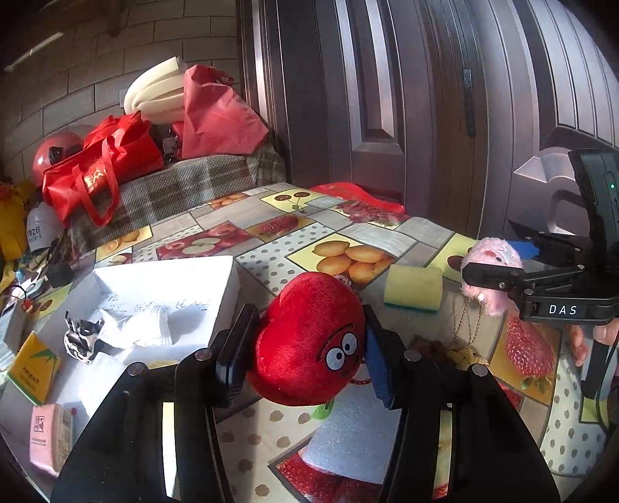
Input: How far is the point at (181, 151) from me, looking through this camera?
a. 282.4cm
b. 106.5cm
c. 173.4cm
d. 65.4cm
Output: d. 65.4cm
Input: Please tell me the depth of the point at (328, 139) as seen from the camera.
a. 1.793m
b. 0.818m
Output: b. 0.818m
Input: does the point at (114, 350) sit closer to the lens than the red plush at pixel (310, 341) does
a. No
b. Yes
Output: a. No
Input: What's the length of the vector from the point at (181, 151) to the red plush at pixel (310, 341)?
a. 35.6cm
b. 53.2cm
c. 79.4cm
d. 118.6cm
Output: c. 79.4cm
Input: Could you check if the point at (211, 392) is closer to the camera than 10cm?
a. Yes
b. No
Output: a. Yes
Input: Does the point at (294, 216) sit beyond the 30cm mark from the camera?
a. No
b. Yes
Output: b. Yes
